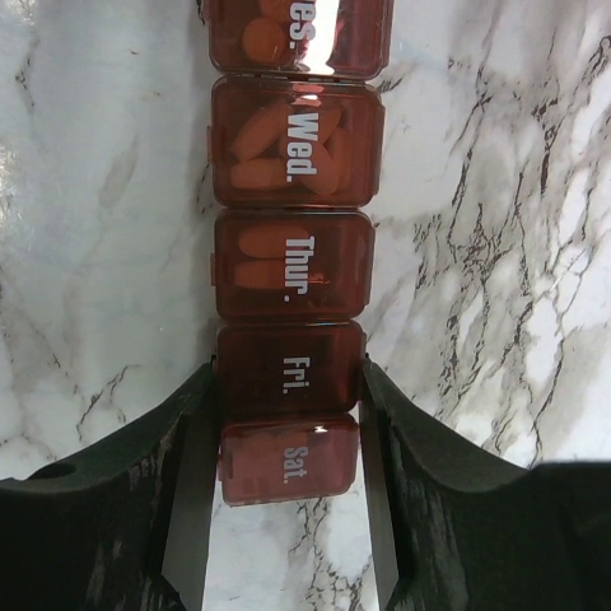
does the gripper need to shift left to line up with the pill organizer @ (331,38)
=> No
